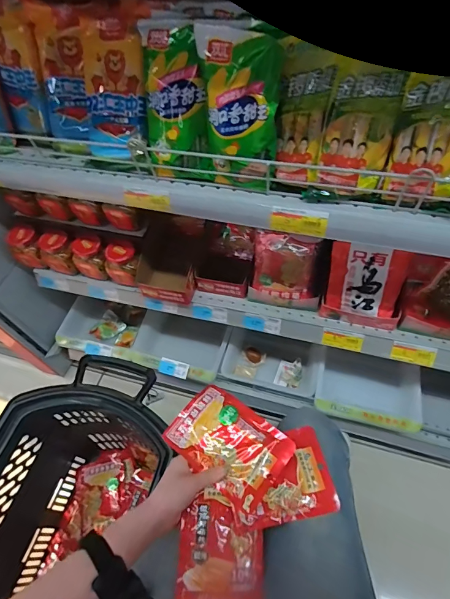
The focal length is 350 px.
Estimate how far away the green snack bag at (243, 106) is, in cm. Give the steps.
Endpoints: (238, 27), (238, 187)
Real size ~ 20.6 cm
Apparent size = 187 - 27 = 160 px
Depth = focal length * real size / apparent size = 350 * 20.6 / 160 = 45.1 cm
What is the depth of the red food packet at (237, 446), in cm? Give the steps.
Endpoints: (179, 412), (272, 484)
Real size ~ 16.9 cm
Apparent size = sqrt((272 - 179)**2 + (484 - 412)**2) = 118 px
Depth = focal length * real size / apparent size = 350 * 16.9 / 118 = 50.1 cm
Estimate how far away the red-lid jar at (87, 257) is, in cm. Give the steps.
Endpoints: (84, 234), (92, 278)
Real size ~ 10.4 cm
Apparent size = sqrt((92 - 84)**2 + (278 - 234)**2) = 45 px
Depth = focal length * real size / apparent size = 350 * 10.4 / 45 = 80.9 cm
